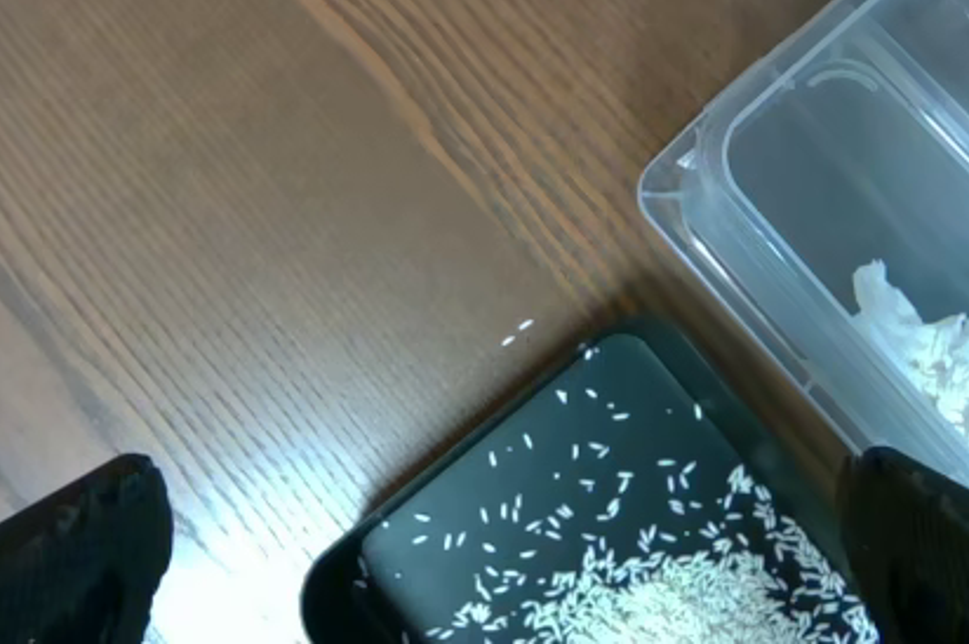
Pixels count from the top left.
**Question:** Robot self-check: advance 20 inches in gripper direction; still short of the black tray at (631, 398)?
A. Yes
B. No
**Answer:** B

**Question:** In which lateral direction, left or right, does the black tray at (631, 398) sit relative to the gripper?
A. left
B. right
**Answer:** B

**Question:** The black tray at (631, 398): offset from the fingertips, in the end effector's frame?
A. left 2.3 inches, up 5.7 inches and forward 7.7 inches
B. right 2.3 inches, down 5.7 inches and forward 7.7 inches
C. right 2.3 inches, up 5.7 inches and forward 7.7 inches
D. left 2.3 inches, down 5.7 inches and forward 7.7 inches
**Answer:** B

